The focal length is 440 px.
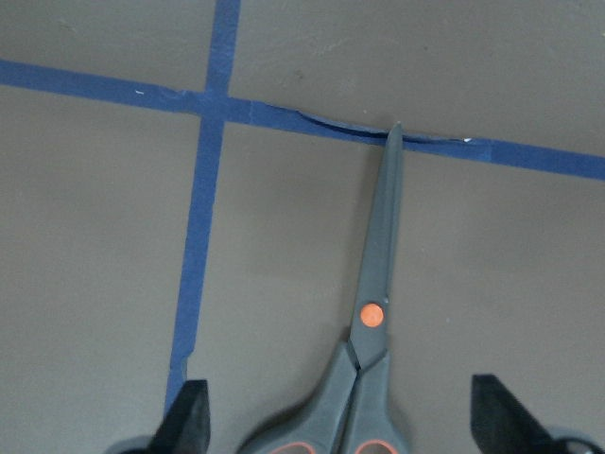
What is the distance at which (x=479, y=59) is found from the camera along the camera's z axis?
18.5cm

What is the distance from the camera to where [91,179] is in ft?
0.61

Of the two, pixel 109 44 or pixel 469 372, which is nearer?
pixel 109 44

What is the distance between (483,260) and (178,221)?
0.14 metres

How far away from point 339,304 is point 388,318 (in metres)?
0.02

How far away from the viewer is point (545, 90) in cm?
18.7

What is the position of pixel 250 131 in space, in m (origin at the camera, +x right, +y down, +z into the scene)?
(-0.023, -0.041, 0.187)

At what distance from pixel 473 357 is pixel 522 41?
14.0 centimetres

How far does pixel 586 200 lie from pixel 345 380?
13.3cm

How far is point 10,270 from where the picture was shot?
19.2 cm

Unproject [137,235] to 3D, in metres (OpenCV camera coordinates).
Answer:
(-0.072, 0.003, 0.191)

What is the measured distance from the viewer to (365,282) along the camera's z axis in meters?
0.19

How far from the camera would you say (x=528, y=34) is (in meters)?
0.18

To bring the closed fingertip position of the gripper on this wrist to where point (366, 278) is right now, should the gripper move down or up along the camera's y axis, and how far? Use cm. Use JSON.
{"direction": "up", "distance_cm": 3.6}

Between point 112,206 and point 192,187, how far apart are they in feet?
0.12

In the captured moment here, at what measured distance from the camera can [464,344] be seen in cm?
20.1

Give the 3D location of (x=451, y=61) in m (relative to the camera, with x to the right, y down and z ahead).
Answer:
(0.062, -0.071, 0.185)

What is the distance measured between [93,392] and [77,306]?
0.133 feet

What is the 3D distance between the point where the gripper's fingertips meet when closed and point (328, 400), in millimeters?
39

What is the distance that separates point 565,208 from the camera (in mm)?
194

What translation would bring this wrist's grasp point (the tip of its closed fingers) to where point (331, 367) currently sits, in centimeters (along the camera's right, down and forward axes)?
(0.0, 0.5, 3.7)

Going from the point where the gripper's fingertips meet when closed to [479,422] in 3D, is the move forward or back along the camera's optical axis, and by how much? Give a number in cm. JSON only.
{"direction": "back", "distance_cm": 2.1}

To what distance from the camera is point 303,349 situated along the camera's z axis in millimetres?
199
